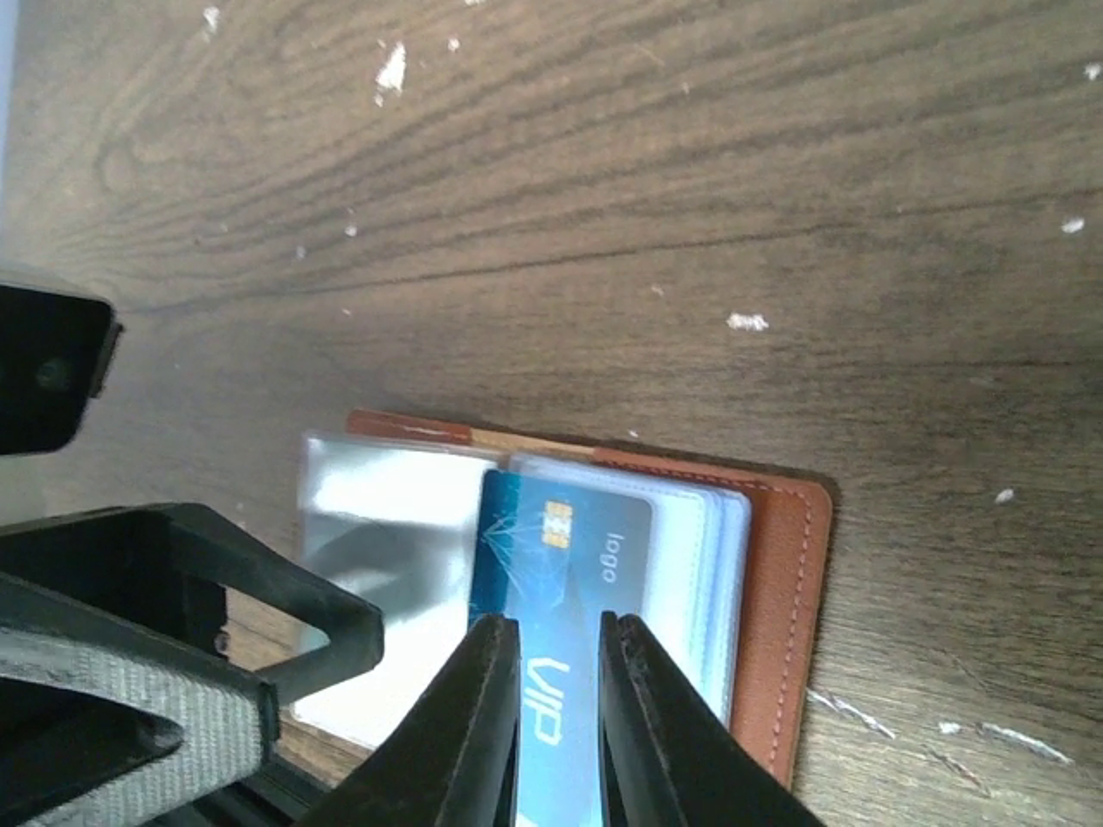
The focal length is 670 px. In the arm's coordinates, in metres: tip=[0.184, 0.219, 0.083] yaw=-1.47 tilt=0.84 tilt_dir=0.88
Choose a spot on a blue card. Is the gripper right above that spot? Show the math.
Blue card: pixel (560, 550)
Spot straight below the gripper: (733, 604)
Error right in the image ~ -0.044 m
Error up in the image ~ 0.010 m
Image right, in the arm's axes = (cos(yaw), sin(yaw)) = (cos(-1.47), sin(-1.47)) = (0.101, -0.995)
Image up, in the arm's axes = (-sin(yaw), cos(yaw)) = (0.995, 0.101)
Move = error right * image right + error up * image up = -0.044 * (0.101, -0.995) + 0.010 * (0.995, 0.101) = (0.006, 0.045) m
Goal = tip + move = (0.184, 0.219) + (0.006, 0.045) = (0.190, 0.264) m
Length of the move = sqrt(0.006**2 + 0.045**2) = 0.045 m
Lined up (within 0.02 m)? 0.045 >= 0.02, so no
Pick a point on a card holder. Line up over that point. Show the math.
Card holder: pixel (790, 509)
Spot straight below the gripper: (733, 604)
Error right in the image ~ 0.010 m
Error up in the image ~ 0.020 m
Image right, in the arm's axes = (cos(yaw), sin(yaw)) = (cos(-1.47), sin(-1.47)) = (0.101, -0.995)
Image up, in the arm's axes = (-sin(yaw), cos(yaw)) = (0.995, 0.101)
Move = error right * image right + error up * image up = 0.010 * (0.101, -0.995) + 0.020 * (0.995, 0.101) = (0.021, -0.008) m
Goal = tip + move = (0.184, 0.219) + (0.021, -0.008) = (0.205, 0.211) m
Length of the move = sqrt(0.021**2 + (-0.008)**2) = 0.022 m
Lined up to begin with (within 0.02 m)? 0.022 >= 0.02, so no
